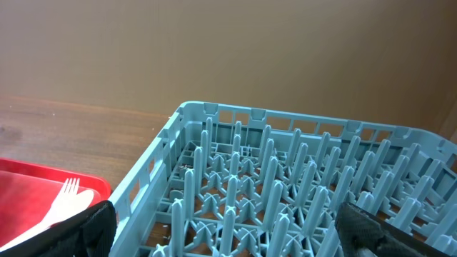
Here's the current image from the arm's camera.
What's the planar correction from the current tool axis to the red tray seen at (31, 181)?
left by 12 inches and down by 6 inches

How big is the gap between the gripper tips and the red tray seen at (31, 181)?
16 inches

